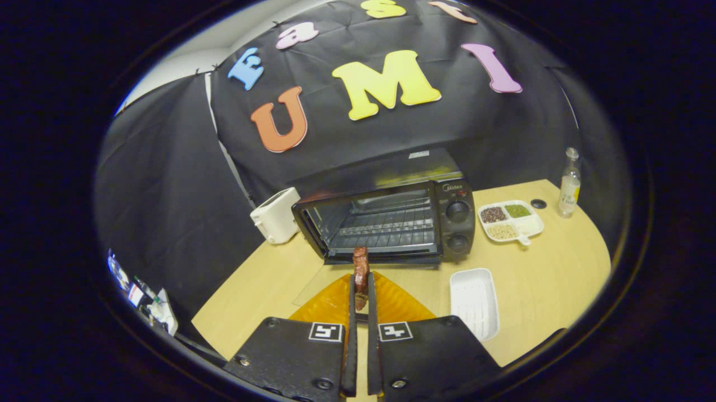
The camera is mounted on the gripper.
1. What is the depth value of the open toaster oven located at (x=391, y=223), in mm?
Roughly 455 mm
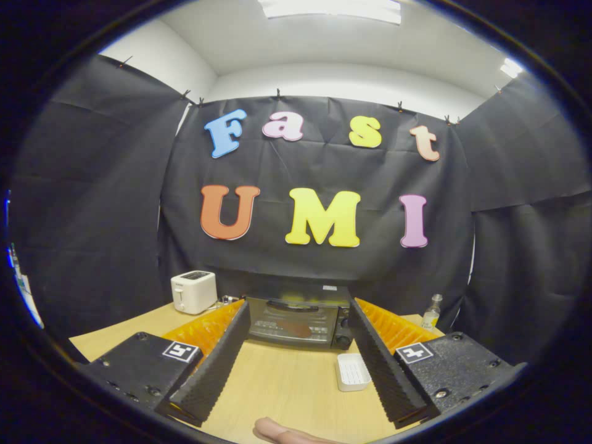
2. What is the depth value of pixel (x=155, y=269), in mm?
Roughly 862 mm
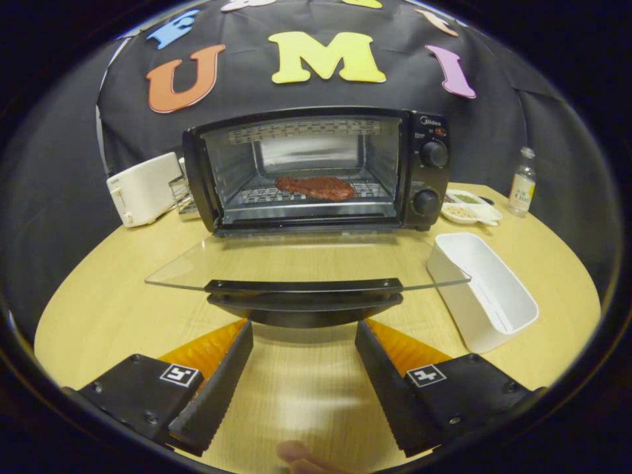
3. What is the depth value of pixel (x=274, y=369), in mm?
Roughly 133 mm
